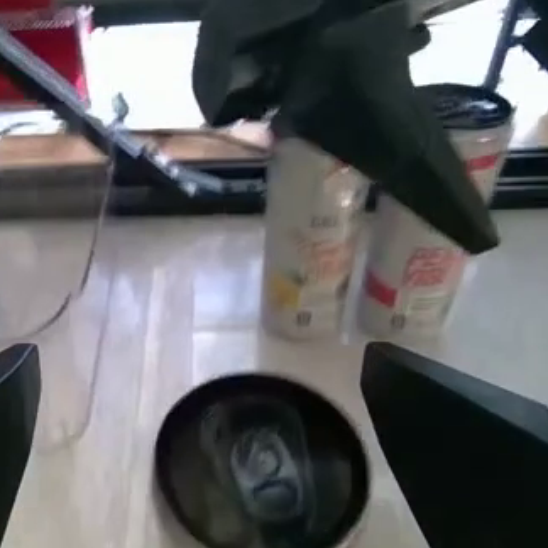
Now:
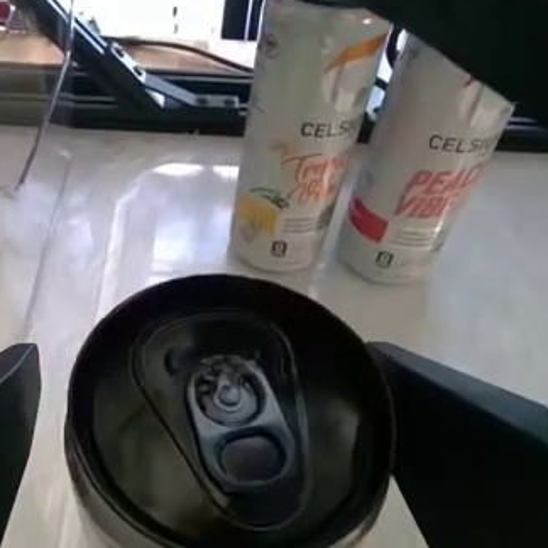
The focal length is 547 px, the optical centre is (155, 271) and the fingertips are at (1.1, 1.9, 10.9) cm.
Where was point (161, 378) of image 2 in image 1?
[213, 447]
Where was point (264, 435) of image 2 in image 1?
[283, 484]
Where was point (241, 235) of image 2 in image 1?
[269, 308]
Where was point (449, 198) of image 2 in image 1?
[447, 268]
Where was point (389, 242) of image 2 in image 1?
[401, 307]
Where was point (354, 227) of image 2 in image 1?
[369, 295]
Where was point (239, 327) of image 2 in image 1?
[266, 408]
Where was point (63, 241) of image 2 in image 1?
[118, 319]
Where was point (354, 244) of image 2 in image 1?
[371, 309]
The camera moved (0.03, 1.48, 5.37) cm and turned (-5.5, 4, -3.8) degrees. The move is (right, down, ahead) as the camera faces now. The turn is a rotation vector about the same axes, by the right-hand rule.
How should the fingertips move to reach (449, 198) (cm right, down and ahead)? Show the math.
Match in image 1: (447, 268)
Lens distortion: small
With the camera's turn undone = (447, 268) rotated by (5.5, -4, 3.8) degrees = (402, 234)
Parallax in x = 402 - 449 = -47 px
Pixels from centre = 402 - 155 = 247 px
Depth = (focal length · move right - pixels from centre · move ahead) / parallax = (547 · 0.03 - 247 · 5.37) / (-47) = (16.41 - 1326.39) / (-47) = -1309.98 / (-47) = 27.9 cm
Right of the camera = (x - centre x) · depth / focal length = (449 - 155) · 27.9 / 547 = 15.0 cm
Down from the camera = (y - centre y) · depth / focal length = (198 - 271) · 27.9 / 547 = -3.7 cm
Offset = (right, down, depth) - fingertips = (15.0, -3.7, 27.9) - (1.1, 1.9, 10.9) = (13.9, -5.6, 17.0) cm
Between the fingers? no
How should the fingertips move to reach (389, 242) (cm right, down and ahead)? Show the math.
Match in image 1: (401, 307)
Lens distortion: small
With the camera's turn undone = (401, 307) rotated by (5.5, -4, 3.8) degrees = (355, 269)
Parallax in x = 355 - 389 = -34 px
Pixels from centre = 355 - 155 = 200 px
Depth = (focal length · move right - pixels from centre · move ahead) / parallax = (547 · 0.03 - 200 · 5.37) / (-34) = (16.41 - 1074) / (-34) = -1057.59 / (-34) = 31.1 cm
Right of the camera = (x - centre x) · depth / focal length = (389 - 155) · 31.1 / 547 = 13.3 cm
Down from the camera = (y - centre y) · depth / focal length = (242 - 271) · 31.1 / 547 = -1.6 cm
Offset = (right, down, depth) - fingertips = (13.3, -1.6, 31.1) - (1.1, 1.9, 10.9) = (12.2, -3.5, 20.2) cm
Between the fingers? no
